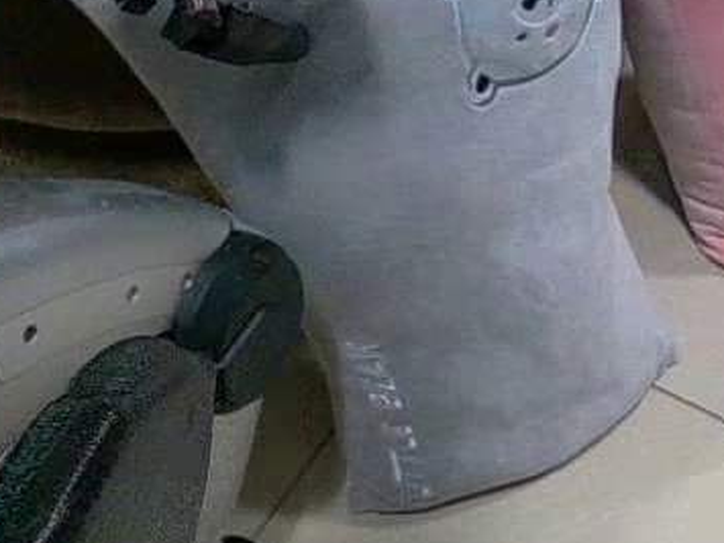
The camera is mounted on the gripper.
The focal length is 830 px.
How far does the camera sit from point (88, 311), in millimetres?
about 294 millimetres
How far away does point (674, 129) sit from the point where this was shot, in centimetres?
about 59.6 centimetres
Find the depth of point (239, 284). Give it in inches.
about 14.0 inches
